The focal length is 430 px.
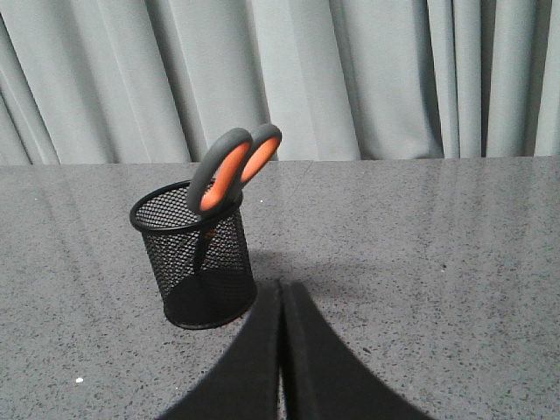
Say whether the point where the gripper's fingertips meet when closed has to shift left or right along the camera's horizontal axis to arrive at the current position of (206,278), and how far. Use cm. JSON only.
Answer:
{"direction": "left", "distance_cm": 6.0}

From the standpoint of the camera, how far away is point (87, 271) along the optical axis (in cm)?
44.8

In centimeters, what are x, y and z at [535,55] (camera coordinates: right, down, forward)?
(30.9, -17.8, 53.0)

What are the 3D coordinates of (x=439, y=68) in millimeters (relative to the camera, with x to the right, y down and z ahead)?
(204, -172, 562)

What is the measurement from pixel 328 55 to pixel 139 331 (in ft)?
1.38

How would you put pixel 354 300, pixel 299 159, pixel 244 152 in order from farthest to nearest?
1. pixel 299 159
2. pixel 354 300
3. pixel 244 152

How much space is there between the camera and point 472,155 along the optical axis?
1.967ft

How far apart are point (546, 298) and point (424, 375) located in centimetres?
12.2

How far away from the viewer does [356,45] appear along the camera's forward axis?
1.949ft

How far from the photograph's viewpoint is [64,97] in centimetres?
73.4

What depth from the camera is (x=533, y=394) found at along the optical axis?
25.5 cm

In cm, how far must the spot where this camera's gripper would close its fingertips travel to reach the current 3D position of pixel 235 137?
15.7

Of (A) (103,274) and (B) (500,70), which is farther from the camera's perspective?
(B) (500,70)

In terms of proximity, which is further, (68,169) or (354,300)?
(68,169)

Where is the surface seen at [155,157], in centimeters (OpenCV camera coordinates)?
(-21.9, -7.5, 73.6)

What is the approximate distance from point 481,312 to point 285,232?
0.21 metres

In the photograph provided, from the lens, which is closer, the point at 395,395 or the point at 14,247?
the point at 395,395

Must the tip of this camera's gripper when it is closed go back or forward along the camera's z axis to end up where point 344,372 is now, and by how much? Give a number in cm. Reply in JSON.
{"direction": "back", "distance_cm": 4.5}

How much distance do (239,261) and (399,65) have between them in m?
0.39

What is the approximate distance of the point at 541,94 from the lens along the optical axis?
0.55 metres

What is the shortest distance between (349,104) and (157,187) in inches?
12.04

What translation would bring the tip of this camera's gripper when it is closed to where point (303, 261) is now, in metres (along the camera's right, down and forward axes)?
(0.019, 0.026, 0.296)

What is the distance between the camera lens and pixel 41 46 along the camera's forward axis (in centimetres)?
69.4

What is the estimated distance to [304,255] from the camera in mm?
422

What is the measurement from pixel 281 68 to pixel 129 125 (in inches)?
11.77

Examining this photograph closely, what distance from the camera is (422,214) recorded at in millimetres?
461

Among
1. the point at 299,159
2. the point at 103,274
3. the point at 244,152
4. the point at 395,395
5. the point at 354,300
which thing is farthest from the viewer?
the point at 299,159
